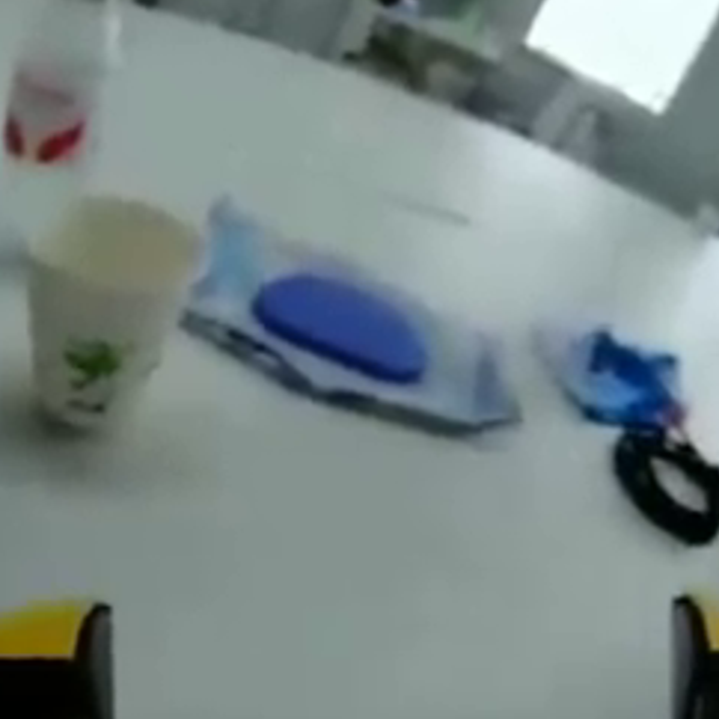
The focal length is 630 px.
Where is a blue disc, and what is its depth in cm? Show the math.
Location: (328, 319)
Opposite edges: (261, 287), (425, 357)
Size in the image = sqrt((425 - 261)**2 + (357 - 287)**2) = 178 px
Physical size ~ 10.7 cm
Distance from the camera = focal length * physical size / size in the image = 630 * 10.7 / 178 = 37.9 cm
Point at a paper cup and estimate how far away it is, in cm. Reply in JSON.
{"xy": [105, 322], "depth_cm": 21.1}
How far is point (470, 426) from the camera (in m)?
0.355
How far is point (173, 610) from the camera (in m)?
0.204
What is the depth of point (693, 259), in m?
1.086
